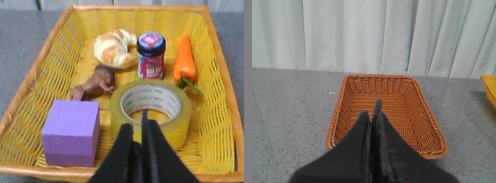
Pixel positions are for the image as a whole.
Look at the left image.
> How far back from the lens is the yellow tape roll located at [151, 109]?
Roughly 18.5 in from the viewpoint.
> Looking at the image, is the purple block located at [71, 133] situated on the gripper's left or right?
Left for the purple block located at [71, 133].
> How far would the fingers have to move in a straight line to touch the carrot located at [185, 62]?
Roughly 15.8 in.
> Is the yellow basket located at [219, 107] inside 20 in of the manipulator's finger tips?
yep
